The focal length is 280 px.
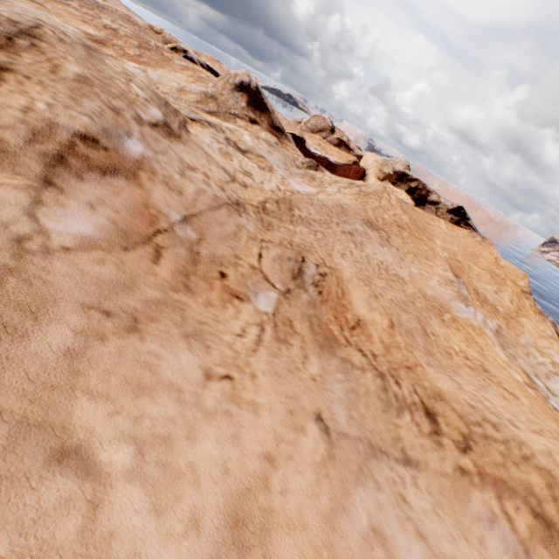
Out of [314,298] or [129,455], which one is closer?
[129,455]

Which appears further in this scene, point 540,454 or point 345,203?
point 345,203

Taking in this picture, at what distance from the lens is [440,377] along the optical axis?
5465mm

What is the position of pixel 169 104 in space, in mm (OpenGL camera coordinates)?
(-2872, 4552, -7266)

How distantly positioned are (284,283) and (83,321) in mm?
3944

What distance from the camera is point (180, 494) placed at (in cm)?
172

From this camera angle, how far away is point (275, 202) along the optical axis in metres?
7.88

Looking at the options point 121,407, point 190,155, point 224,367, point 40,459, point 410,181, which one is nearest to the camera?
point 40,459

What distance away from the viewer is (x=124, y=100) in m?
5.34

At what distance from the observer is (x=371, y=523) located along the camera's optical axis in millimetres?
2629

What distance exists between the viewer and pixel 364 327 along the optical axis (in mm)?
5945

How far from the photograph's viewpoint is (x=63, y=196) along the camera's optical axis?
127 inches

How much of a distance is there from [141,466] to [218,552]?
666 mm

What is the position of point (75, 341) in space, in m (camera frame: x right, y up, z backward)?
(-1.49, -0.45, -2.04)

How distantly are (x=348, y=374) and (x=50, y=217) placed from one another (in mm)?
4596

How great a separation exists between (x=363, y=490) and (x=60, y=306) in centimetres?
337

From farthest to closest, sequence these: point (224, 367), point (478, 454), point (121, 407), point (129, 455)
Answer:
1. point (478, 454)
2. point (224, 367)
3. point (121, 407)
4. point (129, 455)

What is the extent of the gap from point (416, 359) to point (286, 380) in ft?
10.6

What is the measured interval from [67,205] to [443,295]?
8.91 meters

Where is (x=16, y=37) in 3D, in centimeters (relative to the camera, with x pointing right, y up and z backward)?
(-418, 385, -444)

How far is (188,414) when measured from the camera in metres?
2.26

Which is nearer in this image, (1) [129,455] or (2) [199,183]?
(1) [129,455]

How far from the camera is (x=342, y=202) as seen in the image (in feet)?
32.4
